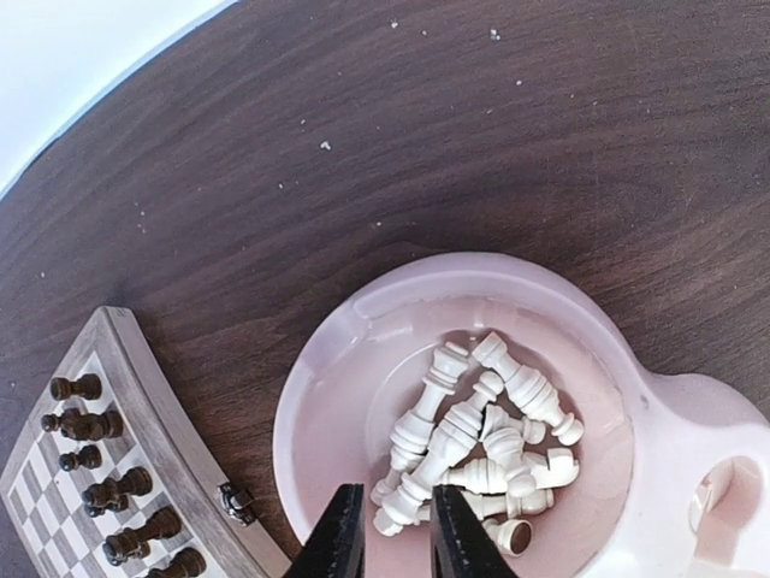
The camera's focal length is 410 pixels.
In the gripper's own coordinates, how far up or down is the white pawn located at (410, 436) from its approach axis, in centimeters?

3.5 centimeters down

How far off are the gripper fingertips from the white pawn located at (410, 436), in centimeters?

7.1 centimeters

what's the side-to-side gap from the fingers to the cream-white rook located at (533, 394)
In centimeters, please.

5.5 centimeters to the right

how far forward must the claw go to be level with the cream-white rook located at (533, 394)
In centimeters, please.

6.0 centimeters

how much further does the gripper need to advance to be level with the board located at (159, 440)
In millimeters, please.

73 millimeters

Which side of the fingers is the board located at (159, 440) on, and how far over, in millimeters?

126 millimeters to the left

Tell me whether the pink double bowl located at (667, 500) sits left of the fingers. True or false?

false

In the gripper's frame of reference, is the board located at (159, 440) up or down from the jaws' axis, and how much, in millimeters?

63 millimeters down

